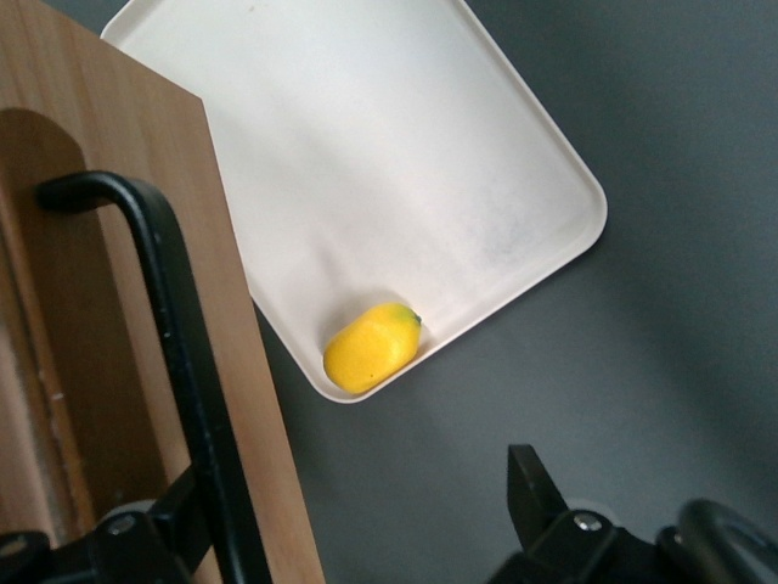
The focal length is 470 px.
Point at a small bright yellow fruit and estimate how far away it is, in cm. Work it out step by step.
Position in the image: (377, 346)
Edge pixels: (330, 379), (416, 315)
Size in the image = sqrt((416 - 330)**2 + (379 - 315)**2) = 107 px
True size ~ 8.0 cm
Distance = focal length * true size / size in the image = 470 * 8.0 / 107 = 35.1 cm
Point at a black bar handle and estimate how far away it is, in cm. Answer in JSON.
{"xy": [82, 191], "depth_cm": 12.4}
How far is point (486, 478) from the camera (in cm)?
37.6
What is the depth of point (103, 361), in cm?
13.4
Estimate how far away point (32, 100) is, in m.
0.14
